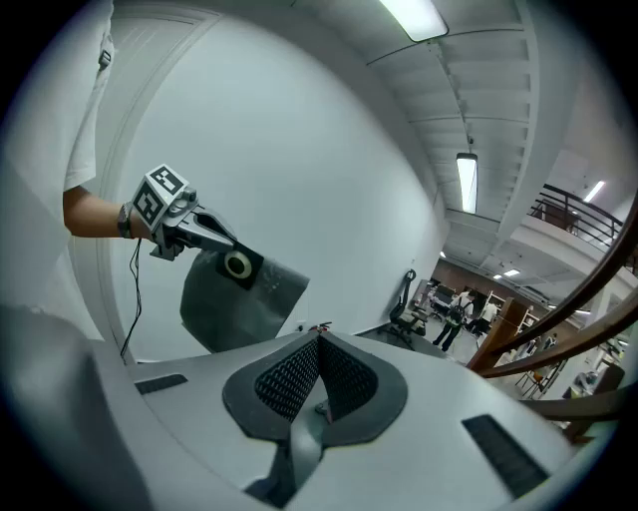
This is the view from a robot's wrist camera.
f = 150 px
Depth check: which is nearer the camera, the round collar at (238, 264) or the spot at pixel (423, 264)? I'd say the round collar at (238, 264).
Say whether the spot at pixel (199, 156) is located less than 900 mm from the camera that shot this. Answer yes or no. yes
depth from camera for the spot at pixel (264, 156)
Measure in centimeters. About 62.0 cm from the camera.
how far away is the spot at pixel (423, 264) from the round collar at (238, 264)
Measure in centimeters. Around 295.6 cm, point to point.
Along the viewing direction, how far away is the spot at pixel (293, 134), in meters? About 0.646 m from the camera.
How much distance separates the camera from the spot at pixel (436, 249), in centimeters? About 265.5 cm.
